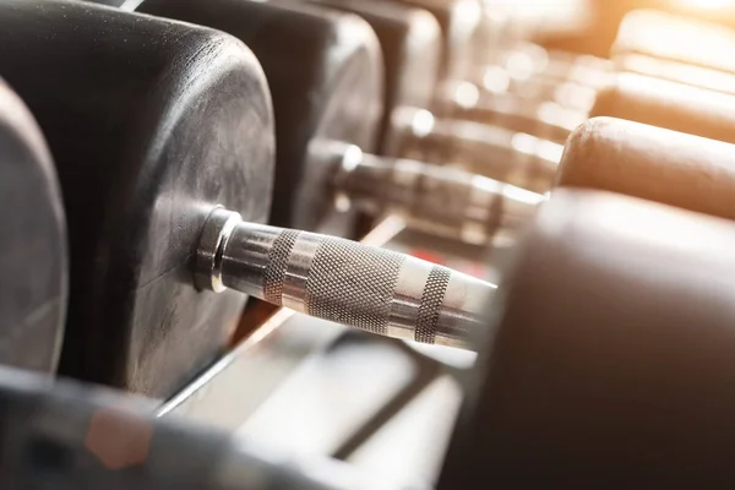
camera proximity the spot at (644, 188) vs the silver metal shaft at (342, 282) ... The spot at (644, 188).
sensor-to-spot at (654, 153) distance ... 439 millimeters.
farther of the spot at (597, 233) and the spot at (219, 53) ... The spot at (219, 53).
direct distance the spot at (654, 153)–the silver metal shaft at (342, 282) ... 145 millimeters.
